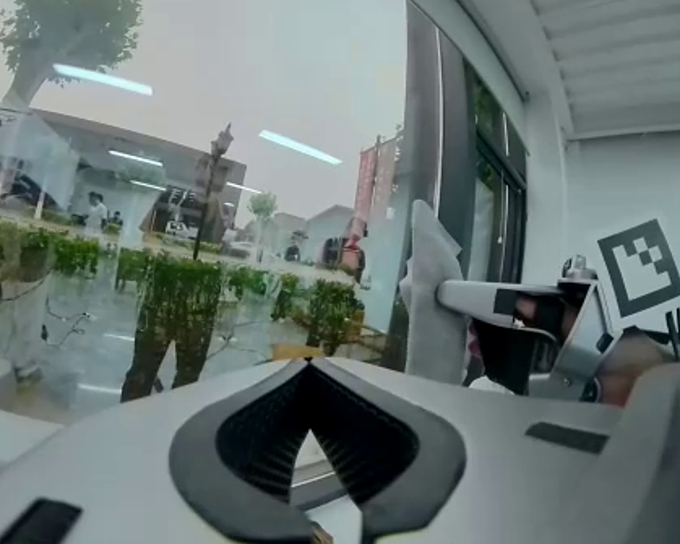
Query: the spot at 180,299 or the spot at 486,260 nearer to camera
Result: the spot at 180,299
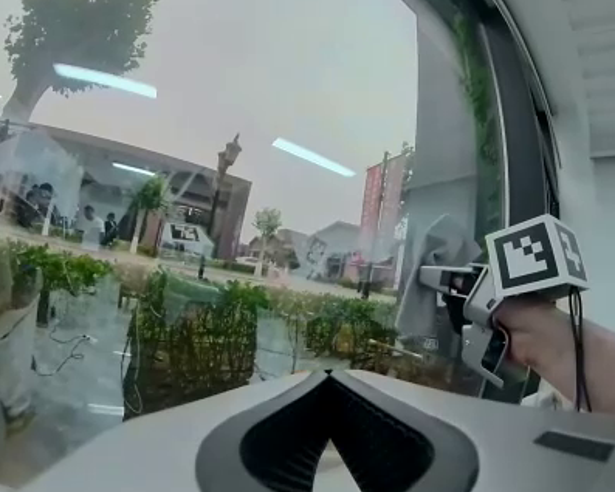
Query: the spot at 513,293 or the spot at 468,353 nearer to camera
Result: the spot at 513,293
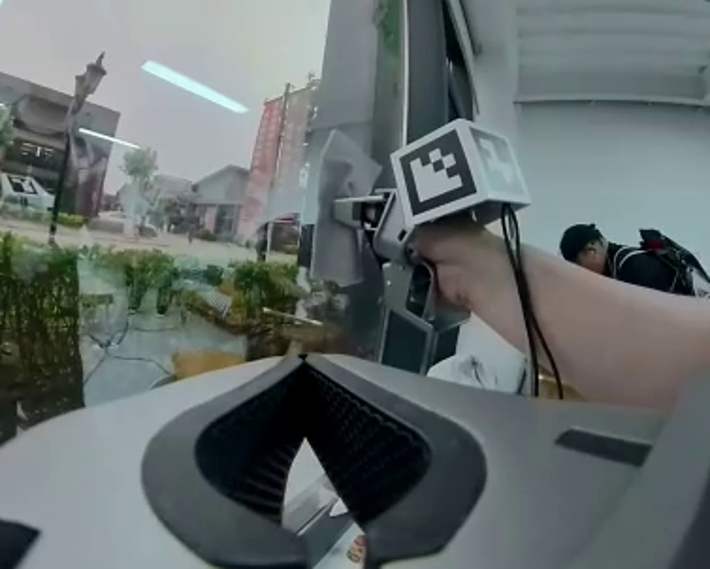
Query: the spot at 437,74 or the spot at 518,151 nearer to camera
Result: the spot at 437,74
